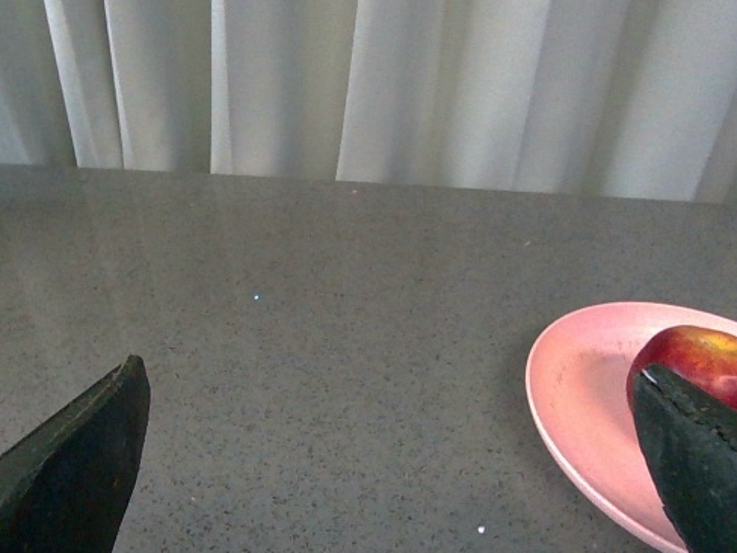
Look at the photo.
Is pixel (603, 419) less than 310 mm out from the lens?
no
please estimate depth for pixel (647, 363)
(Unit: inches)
15.2 in
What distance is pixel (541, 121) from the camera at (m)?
0.673 m
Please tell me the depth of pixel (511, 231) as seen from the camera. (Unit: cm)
64.6 cm
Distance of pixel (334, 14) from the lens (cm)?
63.5 cm
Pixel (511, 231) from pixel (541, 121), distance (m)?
0.134 m
